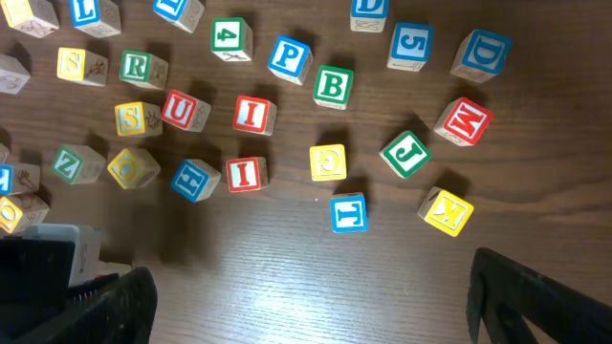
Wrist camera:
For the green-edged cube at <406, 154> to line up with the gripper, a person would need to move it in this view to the left.
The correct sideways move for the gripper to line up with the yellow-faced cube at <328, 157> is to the right.
